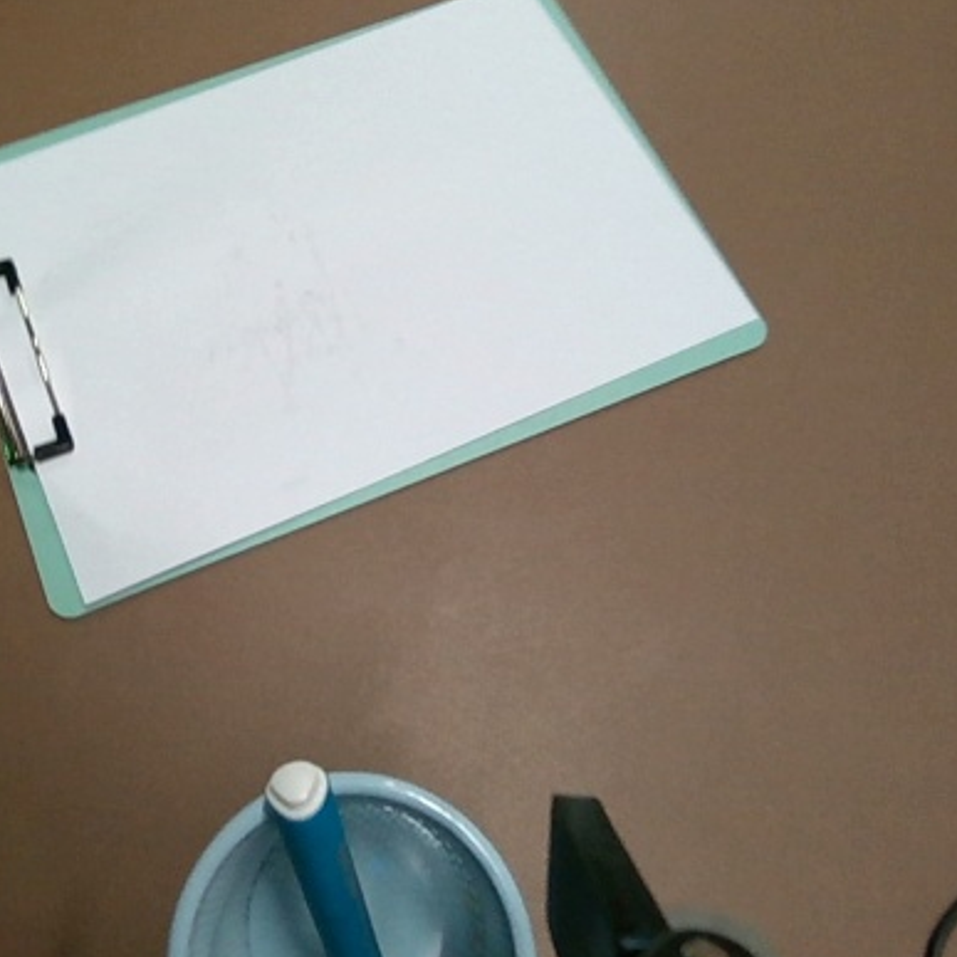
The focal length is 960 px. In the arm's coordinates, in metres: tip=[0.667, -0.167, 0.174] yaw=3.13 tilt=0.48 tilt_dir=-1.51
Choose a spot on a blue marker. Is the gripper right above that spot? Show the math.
Blue marker: pixel (302, 809)
Going straight down, the gripper lands at: (302, 820)
Gap right in the image: about 0.000 m
Gap up in the image: about 0.002 m
Image right, in the arm's axes = (cos(yaw), sin(yaw)) = (cos(3.13), sin(3.13)) = (-1.000, 0.012)
Image up, in the arm's axes = (-sin(yaw), cos(yaw)) = (-0.012, -1.000)
Move = gap right * image right + gap up * image up = 0.000 * (-1.000, 0.012) + 0.002 * (-0.012, -1.000) = (0.000, -0.002) m
Goal = tip + move = (0.667, -0.167) + (0.000, -0.002) = (0.667, -0.169) m
Distance to move = sqrt(0.000^2 + (-0.002)^2) = 0.002 m
Lined up (within 0.02 m)? 0.002 < 0.02, so yes
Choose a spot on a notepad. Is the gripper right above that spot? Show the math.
Notepad: pixel (325, 273)
Going straight down, the gripper lands at: (302, 820)
Gap right in the image: about 0.001 m
Gap up in the image: about 0.221 m
Image right, in the arm's axes = (cos(yaw), sin(yaw)) = (cos(3.13), sin(3.13)) = (-1.000, 0.012)
Image up, in the arm's axes = (-sin(yaw), cos(yaw)) = (-0.012, -1.000)
Move = gap right * image right + gap up * image up = 0.001 * (-1.000, 0.012) + 0.221 * (-0.012, -1.000) = (-0.004, -0.221) m
Goal = tip + move = (0.667, -0.167) + (-0.004, -0.221) = (0.663, -0.388) m
Distance to move = sqrt((-0.004)^2 + (-0.221)^2) = 0.221 m
Lined up (within 0.02 m)? 0.221 >= 0.02, so no
